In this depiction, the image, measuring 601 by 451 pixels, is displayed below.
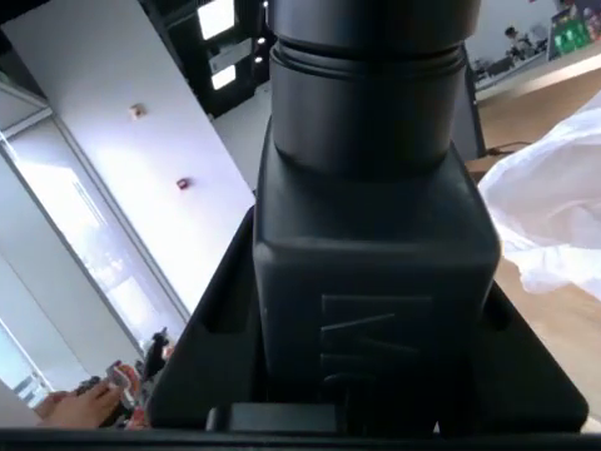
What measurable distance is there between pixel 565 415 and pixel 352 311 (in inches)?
1.54

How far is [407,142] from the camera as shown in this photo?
2.60 inches

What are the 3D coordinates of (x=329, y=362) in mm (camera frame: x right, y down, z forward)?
(5, 25, 74)

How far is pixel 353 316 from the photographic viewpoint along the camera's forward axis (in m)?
0.066

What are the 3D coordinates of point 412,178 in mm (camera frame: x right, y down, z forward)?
(20, -8, 71)

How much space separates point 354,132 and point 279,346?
0.039 m

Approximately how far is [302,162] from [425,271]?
28mm

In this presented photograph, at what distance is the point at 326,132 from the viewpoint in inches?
2.62

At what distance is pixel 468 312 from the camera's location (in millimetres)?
65

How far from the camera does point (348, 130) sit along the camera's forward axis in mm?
65

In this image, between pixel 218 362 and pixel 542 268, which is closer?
pixel 218 362

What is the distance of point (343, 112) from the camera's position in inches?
2.51

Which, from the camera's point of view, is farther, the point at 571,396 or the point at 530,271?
the point at 530,271

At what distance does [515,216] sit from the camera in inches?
21.39

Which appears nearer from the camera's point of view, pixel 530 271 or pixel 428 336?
pixel 428 336

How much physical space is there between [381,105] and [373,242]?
2.1 centimetres

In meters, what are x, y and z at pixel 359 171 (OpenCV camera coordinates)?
(0.010, -0.009, 0.069)

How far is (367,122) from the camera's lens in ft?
0.209

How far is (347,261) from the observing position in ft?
0.196
